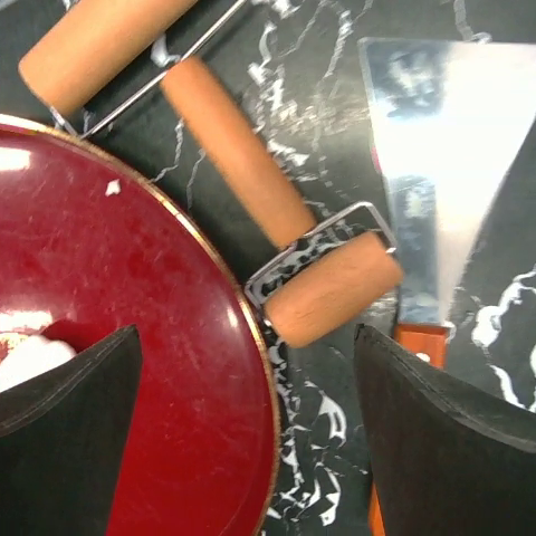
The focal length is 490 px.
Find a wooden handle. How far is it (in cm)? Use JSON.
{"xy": [335, 289], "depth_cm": 21.0}
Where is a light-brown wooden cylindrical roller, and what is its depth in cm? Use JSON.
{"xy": [220, 127], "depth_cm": 20.8}
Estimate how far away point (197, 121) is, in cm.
21.0
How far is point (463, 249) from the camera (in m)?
0.223
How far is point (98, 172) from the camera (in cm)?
24.0
